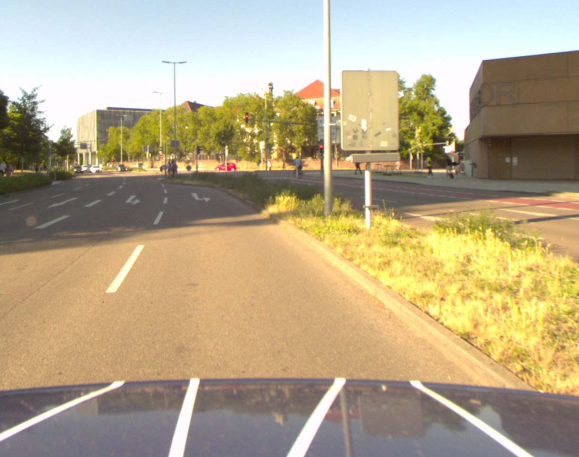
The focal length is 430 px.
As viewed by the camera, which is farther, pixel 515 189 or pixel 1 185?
pixel 515 189

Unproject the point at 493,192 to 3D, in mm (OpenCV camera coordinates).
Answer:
(9784, -2036, 24482)

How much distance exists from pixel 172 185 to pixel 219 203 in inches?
527

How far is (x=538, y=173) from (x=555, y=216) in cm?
2018

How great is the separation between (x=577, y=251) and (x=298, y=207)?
18.6 ft

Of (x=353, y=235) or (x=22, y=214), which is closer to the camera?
(x=353, y=235)

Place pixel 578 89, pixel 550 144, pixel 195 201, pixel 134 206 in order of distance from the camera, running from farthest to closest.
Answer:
pixel 550 144
pixel 578 89
pixel 195 201
pixel 134 206

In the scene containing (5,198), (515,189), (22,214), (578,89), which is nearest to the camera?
(22,214)

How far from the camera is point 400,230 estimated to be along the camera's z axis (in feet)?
35.0

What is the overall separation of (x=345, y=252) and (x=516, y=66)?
86.1 ft

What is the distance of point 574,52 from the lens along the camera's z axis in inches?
1080

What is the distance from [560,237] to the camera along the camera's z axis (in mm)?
10727

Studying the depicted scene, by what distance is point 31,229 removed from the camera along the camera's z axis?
1060cm

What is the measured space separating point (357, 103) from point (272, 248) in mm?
3391

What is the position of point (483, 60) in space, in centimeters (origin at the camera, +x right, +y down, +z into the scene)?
(1153, -1052, 2859)

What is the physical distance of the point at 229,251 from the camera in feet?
26.5

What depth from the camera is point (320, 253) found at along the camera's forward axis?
293 inches

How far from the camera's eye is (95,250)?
8.09m

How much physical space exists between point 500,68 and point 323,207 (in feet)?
68.7

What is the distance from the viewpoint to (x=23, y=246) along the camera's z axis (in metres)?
8.35

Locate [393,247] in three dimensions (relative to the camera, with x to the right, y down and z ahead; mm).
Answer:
(1680, 282, 8228)

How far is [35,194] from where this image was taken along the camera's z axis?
23.2 metres

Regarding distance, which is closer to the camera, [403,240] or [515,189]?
[403,240]
